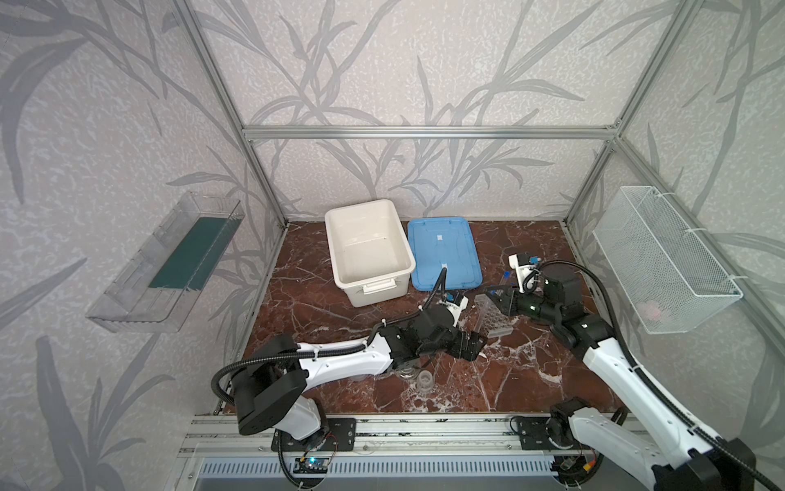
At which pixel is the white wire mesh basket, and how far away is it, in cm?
(671, 277), 64.5 cm
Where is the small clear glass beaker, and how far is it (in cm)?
(425, 386), 82.4 cm
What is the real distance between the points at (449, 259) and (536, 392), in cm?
49.4
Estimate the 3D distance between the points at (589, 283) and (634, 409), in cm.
67.5
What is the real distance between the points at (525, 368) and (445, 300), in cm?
36.9
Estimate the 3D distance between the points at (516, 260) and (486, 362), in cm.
34.9
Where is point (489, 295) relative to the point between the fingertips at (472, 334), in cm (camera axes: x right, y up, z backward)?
3.7, 10.4, 2.8
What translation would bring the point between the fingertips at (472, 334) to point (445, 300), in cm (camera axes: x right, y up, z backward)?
-7.8, 10.0, 7.9
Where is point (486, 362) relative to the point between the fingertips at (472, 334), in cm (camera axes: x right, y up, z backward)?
6.0, -10.9, -9.0
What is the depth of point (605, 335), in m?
0.540
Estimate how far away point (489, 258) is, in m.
1.115
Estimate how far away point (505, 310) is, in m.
0.677
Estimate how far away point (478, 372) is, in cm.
85.5
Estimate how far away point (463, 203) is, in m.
1.227
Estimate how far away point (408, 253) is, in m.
0.909
